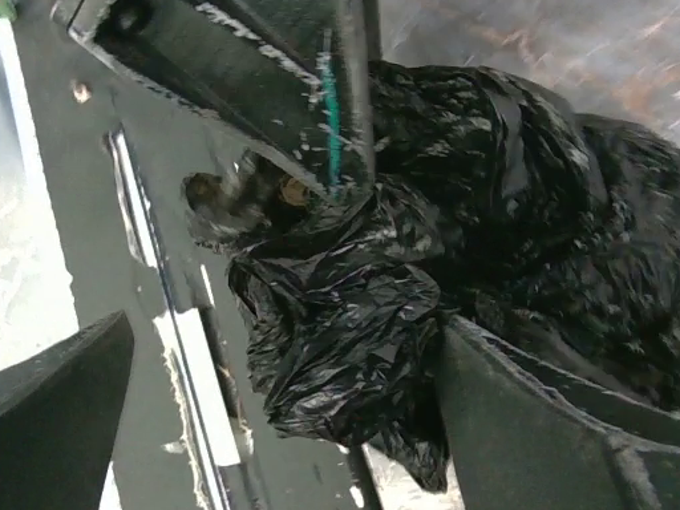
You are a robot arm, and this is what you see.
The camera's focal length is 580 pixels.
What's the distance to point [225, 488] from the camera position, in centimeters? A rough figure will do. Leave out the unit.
24
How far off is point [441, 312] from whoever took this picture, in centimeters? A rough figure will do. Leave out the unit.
15
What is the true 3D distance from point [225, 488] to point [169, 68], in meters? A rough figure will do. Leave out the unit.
0.18
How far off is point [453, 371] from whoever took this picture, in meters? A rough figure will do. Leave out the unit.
0.13
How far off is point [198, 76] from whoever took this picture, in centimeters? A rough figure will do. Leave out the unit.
14
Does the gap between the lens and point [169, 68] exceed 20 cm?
Nope
